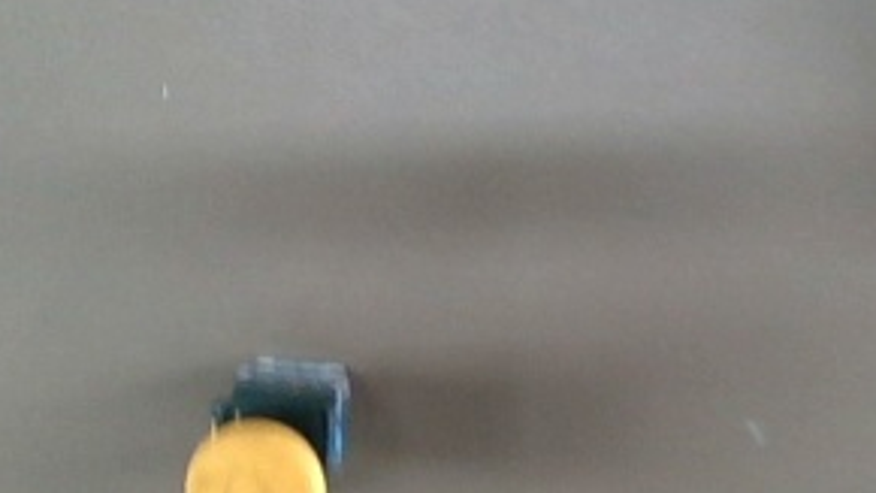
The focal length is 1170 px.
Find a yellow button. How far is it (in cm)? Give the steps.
Pixel: (255, 485)
Endpoints: (185, 491), (324, 491)
Size in the image = 324 - 185 = 139 px
Physical size: about 3.8 cm
Depth = focal length * physical size / size in the image = 1170 * 3.8 / 139 = 32.0 cm
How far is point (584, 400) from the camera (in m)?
0.398
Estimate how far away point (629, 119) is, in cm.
38.5
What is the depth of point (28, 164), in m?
0.386
